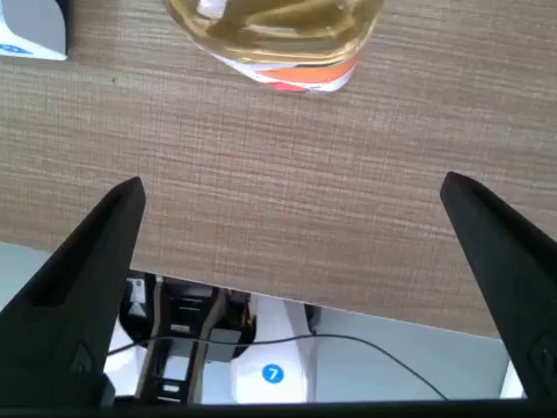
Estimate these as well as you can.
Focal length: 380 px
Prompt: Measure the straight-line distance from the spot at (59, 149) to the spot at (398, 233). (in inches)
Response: Roughly 9.0 inches in a straight line.

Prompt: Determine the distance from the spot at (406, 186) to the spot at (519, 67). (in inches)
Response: Approximately 3.4 inches.

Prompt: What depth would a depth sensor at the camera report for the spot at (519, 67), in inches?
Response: Its depth is about 8.4 inches.

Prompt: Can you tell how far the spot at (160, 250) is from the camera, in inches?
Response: 10.0 inches, roughly.

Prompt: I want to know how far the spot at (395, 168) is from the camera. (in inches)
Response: That's 9.1 inches.

